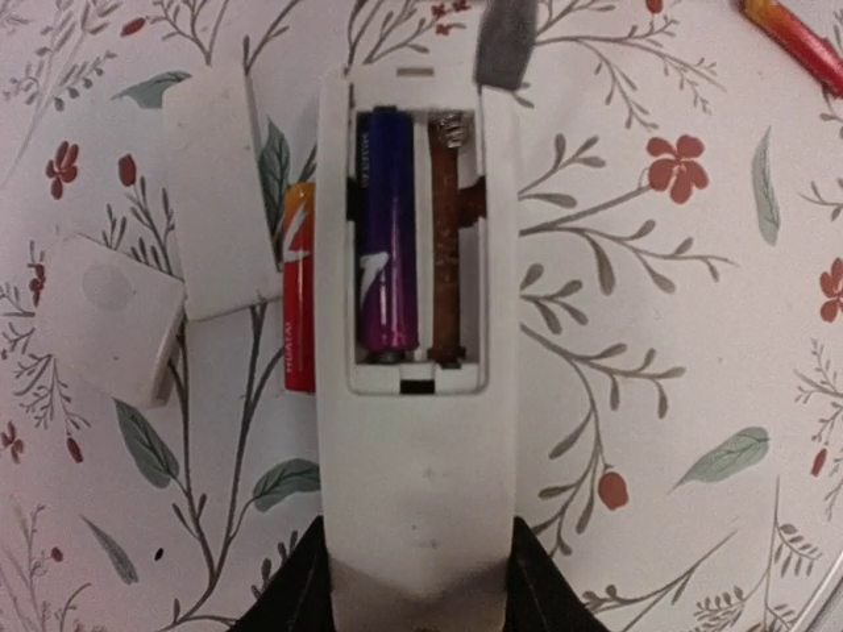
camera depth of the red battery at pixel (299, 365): 0.089 m.
